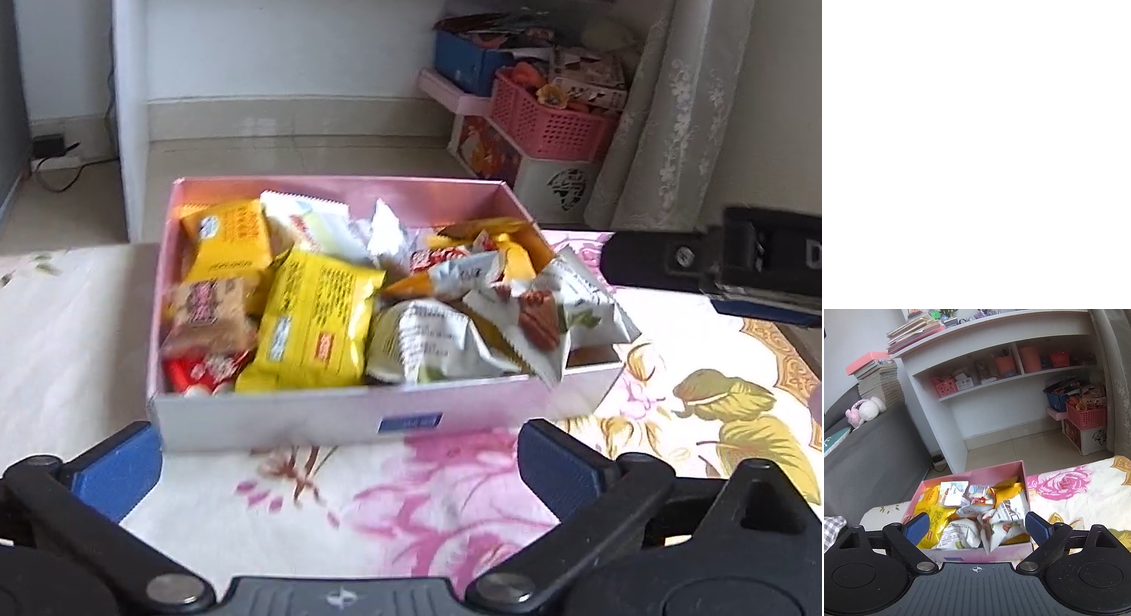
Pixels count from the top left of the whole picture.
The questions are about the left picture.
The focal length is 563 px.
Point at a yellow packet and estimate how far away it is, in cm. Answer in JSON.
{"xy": [313, 321], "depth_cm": 27.7}
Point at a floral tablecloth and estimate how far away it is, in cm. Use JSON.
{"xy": [405, 497], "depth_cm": 26.2}
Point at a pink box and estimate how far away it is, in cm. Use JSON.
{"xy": [343, 424], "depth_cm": 26.5}
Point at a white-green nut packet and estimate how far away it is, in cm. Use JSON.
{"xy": [440, 340], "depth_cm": 27.9}
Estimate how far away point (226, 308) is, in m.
0.27
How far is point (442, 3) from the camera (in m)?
1.10
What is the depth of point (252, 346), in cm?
27.3
